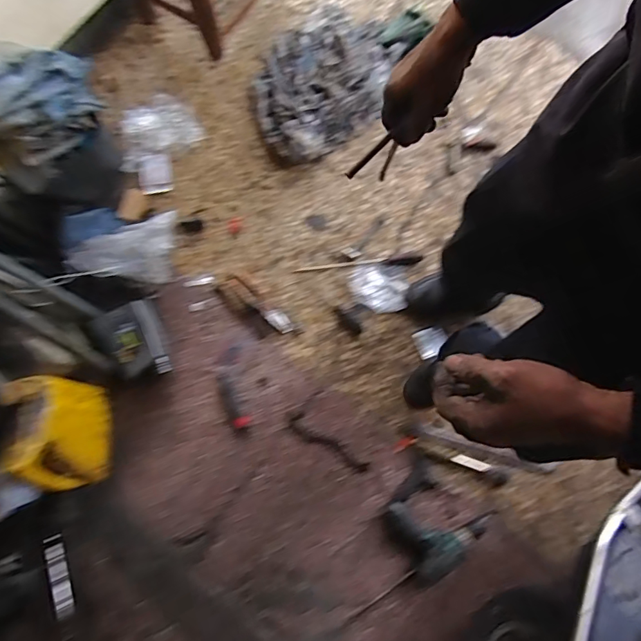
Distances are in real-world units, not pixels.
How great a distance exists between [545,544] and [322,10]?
5.368 ft

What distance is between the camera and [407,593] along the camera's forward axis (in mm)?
1129

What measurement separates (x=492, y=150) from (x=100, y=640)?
1.633m

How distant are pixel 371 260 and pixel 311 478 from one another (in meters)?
0.589

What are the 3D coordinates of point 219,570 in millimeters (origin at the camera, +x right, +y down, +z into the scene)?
(-248, 600, 1120)

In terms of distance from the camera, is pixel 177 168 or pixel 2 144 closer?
pixel 2 144

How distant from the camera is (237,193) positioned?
1.288 metres

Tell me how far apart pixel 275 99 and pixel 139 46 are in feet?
1.526

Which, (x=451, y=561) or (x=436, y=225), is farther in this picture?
(x=436, y=225)

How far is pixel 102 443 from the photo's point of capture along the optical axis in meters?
1.080

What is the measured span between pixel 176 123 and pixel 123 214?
300mm

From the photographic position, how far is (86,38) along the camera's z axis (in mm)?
1316

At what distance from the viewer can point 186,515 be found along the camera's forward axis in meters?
1.131

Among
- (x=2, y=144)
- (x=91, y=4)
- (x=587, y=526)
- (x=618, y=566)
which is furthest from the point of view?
(x=91, y=4)

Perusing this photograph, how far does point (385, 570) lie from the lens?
44.79 inches

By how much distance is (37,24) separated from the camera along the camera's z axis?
1324 millimetres

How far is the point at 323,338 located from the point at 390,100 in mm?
784

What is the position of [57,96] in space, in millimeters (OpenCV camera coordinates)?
(-607, -517, 1022)

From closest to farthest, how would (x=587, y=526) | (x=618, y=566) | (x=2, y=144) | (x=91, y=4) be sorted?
(x=618, y=566) < (x=2, y=144) < (x=587, y=526) < (x=91, y=4)

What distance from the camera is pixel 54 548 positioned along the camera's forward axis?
109.4cm

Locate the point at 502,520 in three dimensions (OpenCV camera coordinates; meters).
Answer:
(0.442, 0.489, 1.169)

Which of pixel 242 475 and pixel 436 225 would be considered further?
pixel 436 225

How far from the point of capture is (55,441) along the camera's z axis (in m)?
0.899
